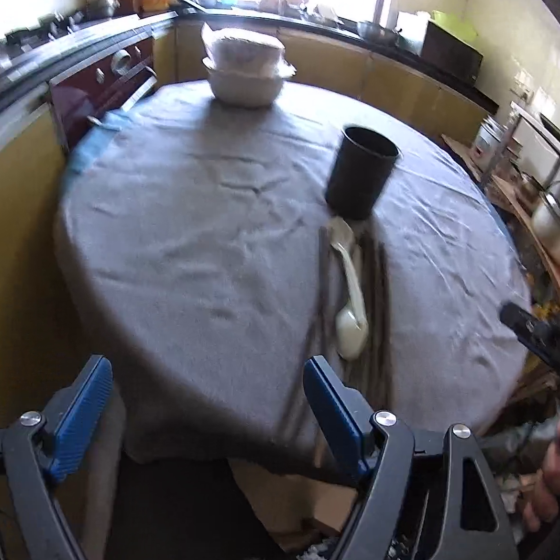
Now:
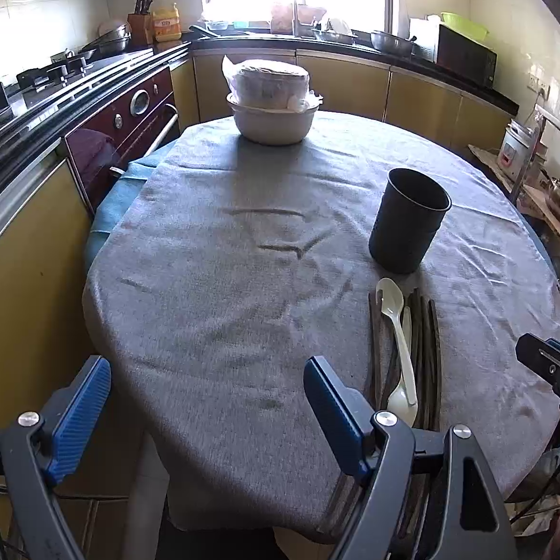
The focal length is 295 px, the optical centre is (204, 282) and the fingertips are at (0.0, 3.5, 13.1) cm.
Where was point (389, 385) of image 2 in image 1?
[337, 307]
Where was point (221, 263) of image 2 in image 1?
[183, 196]
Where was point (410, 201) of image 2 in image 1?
[359, 148]
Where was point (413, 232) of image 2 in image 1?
[364, 181]
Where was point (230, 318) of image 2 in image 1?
[187, 240]
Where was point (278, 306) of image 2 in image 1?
[232, 232]
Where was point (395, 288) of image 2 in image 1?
[346, 227]
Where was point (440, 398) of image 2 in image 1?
[390, 328]
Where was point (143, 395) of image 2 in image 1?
[103, 301]
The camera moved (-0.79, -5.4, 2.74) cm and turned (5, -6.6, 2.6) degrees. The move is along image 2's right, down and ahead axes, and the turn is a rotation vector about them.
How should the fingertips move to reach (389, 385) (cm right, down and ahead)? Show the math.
Match in image 1: (337, 307)
Lens distortion: too large to triangulate
Depth by eye ≈ 22.0 cm
Right of the camera ≈ 17.0 cm
Down from the camera ≈ 9.5 cm
From the fingertips = (right, down, depth) − fingertips = (17.0, 9.5, 22.0) − (0.0, 3.5, 13.1) = (17.0, 6.0, 8.9) cm
If I closed now, would that point be between the fingertips? no
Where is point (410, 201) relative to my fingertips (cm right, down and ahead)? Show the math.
Match in image 1: (359, 148)
Lens distortion: too large to triangulate
Depth by eye ≈ 23.1 cm
Right of the camera ≈ 20.4 cm
Down from the camera ≈ -8.0 cm
From the fingertips = (right, down, depth) − fingertips = (20.4, -8.0, 23.1) − (0.0, 3.5, 13.1) = (20.4, -11.5, 10.0) cm
If I closed now, would that point be between the fingertips? no
